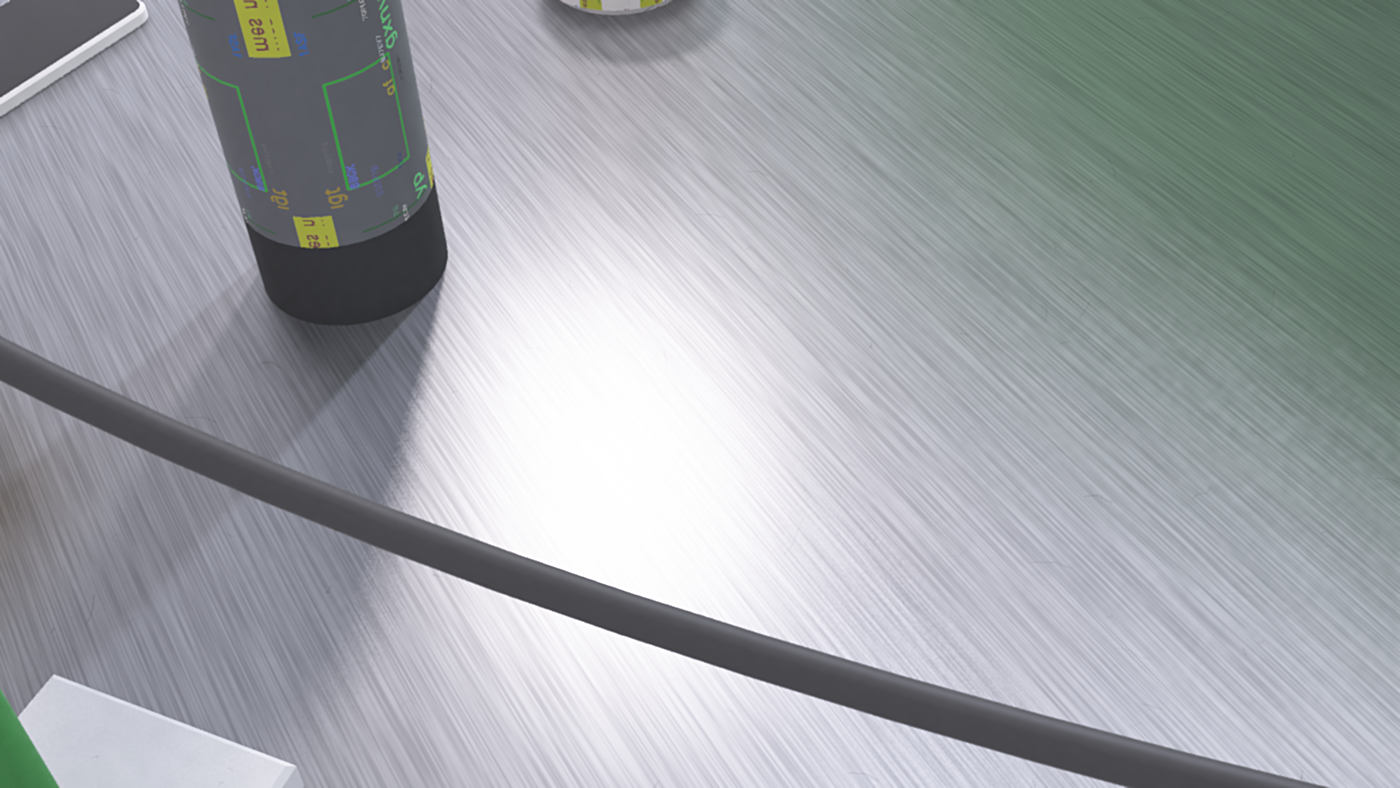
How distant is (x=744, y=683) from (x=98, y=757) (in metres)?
0.196

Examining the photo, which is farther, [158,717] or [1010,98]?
[1010,98]

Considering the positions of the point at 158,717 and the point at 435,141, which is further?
the point at 435,141

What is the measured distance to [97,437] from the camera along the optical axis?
1.928 feet

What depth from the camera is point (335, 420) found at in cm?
59.0

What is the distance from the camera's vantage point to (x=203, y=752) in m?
0.472

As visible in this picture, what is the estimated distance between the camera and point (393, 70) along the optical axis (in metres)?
0.570

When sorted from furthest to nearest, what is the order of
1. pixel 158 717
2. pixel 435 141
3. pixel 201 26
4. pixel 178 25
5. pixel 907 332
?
pixel 178 25 > pixel 435 141 > pixel 907 332 > pixel 201 26 > pixel 158 717

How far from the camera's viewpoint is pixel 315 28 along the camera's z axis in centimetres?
53.6

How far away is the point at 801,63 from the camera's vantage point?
0.747 m

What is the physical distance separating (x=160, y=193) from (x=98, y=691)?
0.898 ft

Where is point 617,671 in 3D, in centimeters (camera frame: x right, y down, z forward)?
(-2.6, 8.9, 50.6)

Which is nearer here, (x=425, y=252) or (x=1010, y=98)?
(x=425, y=252)

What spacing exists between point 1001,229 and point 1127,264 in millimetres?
53

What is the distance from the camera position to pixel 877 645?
0.510 m

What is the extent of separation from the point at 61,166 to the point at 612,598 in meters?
0.560

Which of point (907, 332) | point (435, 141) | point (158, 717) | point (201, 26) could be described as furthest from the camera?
point (435, 141)

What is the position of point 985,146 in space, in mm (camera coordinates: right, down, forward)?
(125, -109, 696)

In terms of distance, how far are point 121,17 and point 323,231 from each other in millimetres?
267

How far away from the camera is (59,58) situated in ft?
2.481

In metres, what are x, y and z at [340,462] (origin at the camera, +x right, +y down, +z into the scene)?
(-0.130, 0.025, 0.575)

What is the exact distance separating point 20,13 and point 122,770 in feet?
1.534

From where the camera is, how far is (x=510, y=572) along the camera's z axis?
24.1 centimetres
